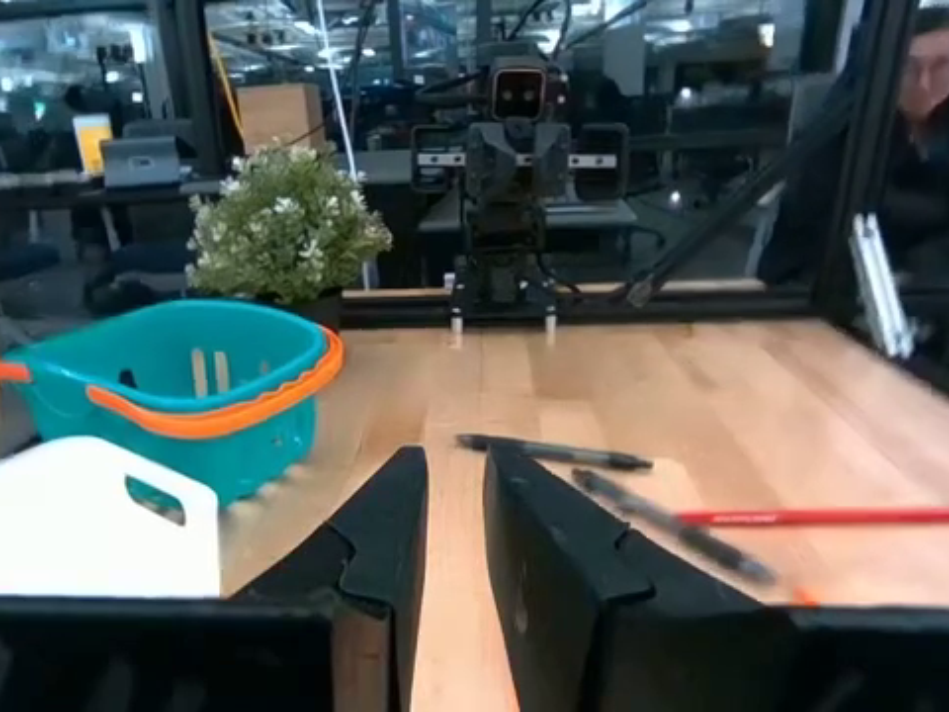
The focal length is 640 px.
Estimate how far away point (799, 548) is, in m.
0.354
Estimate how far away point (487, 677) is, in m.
0.290
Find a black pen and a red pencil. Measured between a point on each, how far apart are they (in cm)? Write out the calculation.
Black pen: at (712, 546), depth: about 35.2 cm
Red pencil: at (910, 515), depth: about 37.5 cm
Gap in the image plane: about 12.9 cm
Depth gap = 37.5 - 35.2 = 2.3 cm
Distance = sqrt(gap in the image plane^2 + depth gap^2) = sqrt(12.9^2 + 2.3^2) = 13.1 cm
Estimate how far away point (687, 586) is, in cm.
6.0
